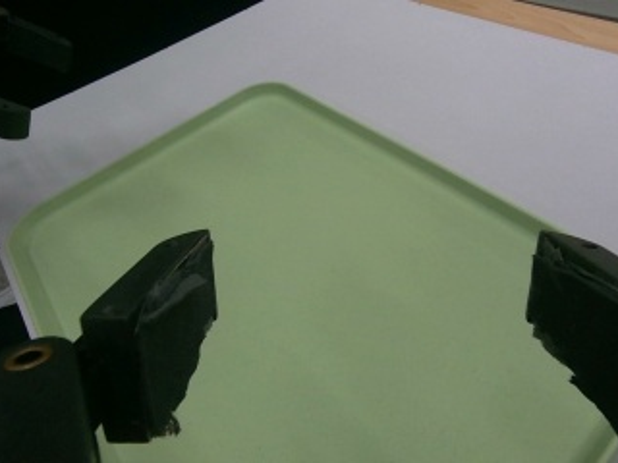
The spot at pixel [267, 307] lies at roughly 0.259 m from the camera.
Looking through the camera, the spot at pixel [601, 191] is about 0.265 m away.
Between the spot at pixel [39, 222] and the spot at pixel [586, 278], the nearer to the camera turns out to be the spot at pixel [586, 278].
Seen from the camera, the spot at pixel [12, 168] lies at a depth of 0.417 m.
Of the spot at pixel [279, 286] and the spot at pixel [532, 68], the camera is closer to the spot at pixel [279, 286].
